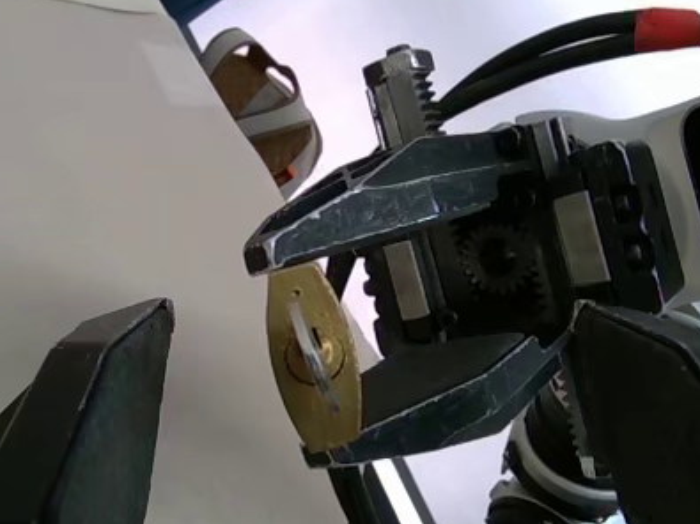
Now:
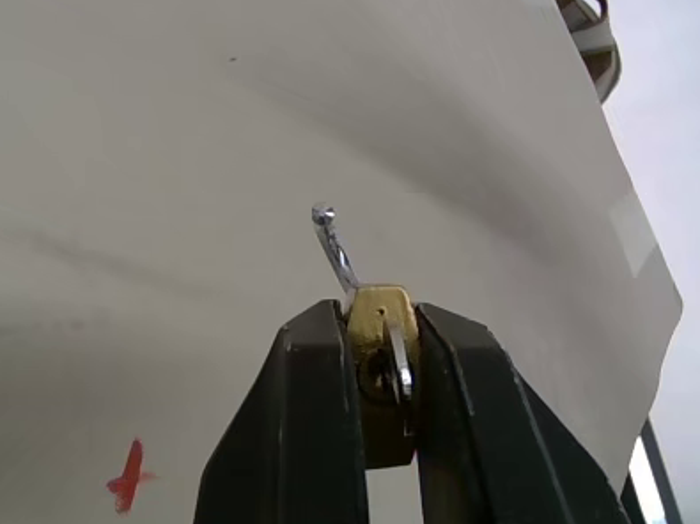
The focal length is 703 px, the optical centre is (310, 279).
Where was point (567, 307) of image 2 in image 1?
[235, 426]
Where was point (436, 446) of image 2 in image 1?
on the gripper
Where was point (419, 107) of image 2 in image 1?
[12, 252]
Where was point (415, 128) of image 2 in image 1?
[4, 279]
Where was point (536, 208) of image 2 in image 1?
[189, 326]
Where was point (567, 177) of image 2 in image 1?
[234, 280]
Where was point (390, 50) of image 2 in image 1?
out of view
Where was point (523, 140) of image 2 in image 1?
[172, 254]
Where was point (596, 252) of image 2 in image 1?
hidden
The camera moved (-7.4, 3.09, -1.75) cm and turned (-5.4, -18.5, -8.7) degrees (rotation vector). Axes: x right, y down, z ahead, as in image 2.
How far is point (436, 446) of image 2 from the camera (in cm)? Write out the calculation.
Same point in image 1: it moves with the camera, so can't triangulate
Depth by eye ≈ 7.7 cm
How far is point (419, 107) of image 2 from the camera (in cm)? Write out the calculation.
Same point in image 1: (12, 252)
Lens distortion: small
Without the rotation = (12, 252) rotated by (5.4, 18.5, 8.7) degrees = (264, 164)
Shift in x = 264 − 419 = -155 px
Pixels from centre = 264 − 310 = -46 px
Depth = (focal length × move right − pixels from centre × move ahead) / shift = (703 × (-7.4) − (-46) × (-1.75)) / (-155) = (-5202.2 − 80.5) / (-155) = -5282.7 / (-155) = 34.1 cm
